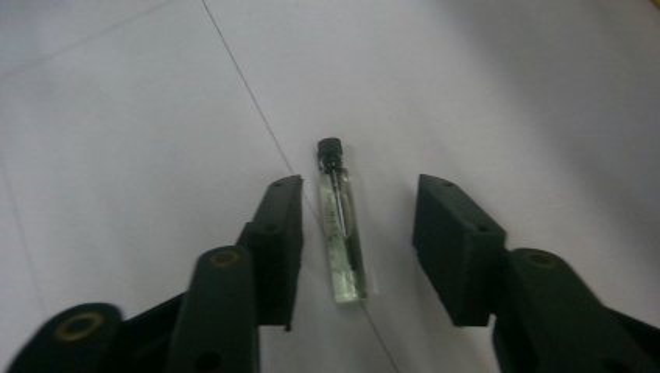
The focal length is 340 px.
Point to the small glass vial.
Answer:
(340, 233)

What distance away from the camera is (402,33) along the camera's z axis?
0.129 m

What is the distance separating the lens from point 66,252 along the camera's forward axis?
114mm

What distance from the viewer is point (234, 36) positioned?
0.132 m

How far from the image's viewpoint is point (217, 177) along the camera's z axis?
11.8 cm

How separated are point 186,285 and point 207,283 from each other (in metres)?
0.059

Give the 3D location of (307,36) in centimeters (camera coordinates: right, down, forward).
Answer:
(-0.9, -5.8, 13.1)

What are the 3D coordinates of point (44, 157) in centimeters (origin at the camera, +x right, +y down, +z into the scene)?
(-10.4, -1.0, 12.3)

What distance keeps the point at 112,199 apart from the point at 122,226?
1.0cm

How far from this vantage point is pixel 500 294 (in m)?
0.067

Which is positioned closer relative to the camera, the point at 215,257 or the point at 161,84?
the point at 215,257

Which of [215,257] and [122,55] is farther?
[122,55]

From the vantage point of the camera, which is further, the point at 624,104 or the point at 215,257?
the point at 624,104

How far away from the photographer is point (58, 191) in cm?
11.9

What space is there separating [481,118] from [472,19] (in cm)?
4.2

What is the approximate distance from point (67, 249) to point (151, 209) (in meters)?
0.031

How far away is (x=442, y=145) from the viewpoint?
118 millimetres

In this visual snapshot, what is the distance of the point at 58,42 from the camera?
0.134 metres
